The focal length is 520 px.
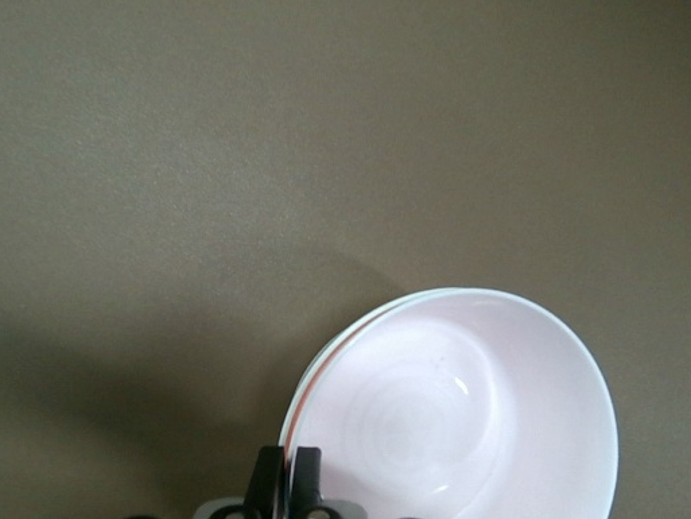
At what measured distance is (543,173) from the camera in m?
0.237

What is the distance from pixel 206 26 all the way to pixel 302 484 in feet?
0.541

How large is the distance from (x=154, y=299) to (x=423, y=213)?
113 mm

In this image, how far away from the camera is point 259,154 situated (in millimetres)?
202

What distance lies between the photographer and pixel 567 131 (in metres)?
0.240

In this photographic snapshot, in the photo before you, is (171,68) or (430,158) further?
(430,158)

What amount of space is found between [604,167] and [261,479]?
20.5 centimetres

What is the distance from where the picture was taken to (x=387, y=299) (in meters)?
0.215

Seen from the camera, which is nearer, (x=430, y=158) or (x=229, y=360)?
(x=229, y=360)

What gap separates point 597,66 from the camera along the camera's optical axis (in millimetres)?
245

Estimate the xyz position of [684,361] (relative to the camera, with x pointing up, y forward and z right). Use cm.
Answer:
(-5.0, 25.7, 16.5)

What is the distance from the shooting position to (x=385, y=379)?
7.96 inches

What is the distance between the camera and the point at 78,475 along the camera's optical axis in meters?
0.181

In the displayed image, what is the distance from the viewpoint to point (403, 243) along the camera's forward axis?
0.713ft

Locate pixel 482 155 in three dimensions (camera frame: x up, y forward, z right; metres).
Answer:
(0.044, 0.228, 0.059)

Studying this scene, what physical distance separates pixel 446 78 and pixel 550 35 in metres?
0.056

